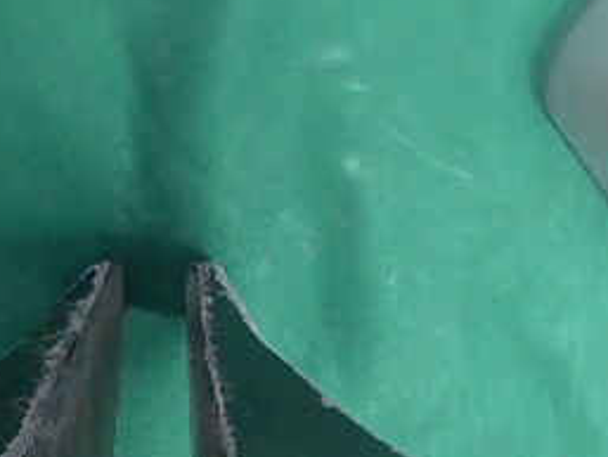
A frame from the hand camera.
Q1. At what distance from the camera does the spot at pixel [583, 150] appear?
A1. Approximately 189 mm.

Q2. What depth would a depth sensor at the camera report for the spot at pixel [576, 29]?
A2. Approximately 177 mm.

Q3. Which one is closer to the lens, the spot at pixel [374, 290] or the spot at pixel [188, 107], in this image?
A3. The spot at pixel [188, 107].

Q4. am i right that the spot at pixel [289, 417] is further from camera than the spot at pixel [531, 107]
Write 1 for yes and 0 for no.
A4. 0

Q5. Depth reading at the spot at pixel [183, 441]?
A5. Approximately 169 mm.

